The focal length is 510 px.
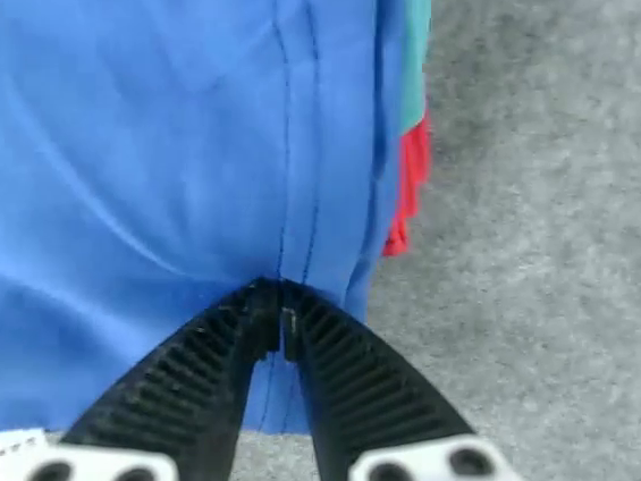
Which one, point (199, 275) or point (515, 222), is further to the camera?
point (515, 222)

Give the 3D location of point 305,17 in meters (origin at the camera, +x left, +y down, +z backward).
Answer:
(0.003, -0.052, -0.120)

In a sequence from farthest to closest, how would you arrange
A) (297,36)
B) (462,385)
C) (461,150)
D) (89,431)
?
(462,385) > (461,150) > (297,36) > (89,431)

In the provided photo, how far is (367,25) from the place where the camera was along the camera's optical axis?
12.1 centimetres

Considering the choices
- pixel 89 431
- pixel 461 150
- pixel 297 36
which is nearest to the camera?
pixel 89 431

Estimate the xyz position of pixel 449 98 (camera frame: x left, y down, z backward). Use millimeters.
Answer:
(-42, -46, -167)

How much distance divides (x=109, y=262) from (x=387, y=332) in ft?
0.341

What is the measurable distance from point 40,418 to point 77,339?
0.030 meters

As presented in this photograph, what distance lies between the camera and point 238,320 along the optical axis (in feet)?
0.366

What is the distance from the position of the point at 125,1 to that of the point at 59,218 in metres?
0.057

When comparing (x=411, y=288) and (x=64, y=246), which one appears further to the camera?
(x=411, y=288)

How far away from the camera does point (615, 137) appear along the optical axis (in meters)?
0.176

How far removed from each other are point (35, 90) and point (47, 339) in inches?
2.64

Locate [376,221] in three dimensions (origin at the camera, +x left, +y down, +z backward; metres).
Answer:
(-0.015, -0.005, -0.142)

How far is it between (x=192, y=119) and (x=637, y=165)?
0.492 feet

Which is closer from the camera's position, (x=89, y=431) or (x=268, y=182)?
(x=89, y=431)

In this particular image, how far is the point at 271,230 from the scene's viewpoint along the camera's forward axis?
5.36 inches

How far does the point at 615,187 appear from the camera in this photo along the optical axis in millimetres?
183

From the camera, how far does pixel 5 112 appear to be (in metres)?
0.128

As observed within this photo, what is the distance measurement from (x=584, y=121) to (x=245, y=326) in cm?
13.5

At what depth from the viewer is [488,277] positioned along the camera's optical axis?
0.625 feet

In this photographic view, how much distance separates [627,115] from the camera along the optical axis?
174mm

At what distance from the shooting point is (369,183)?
0.446 ft
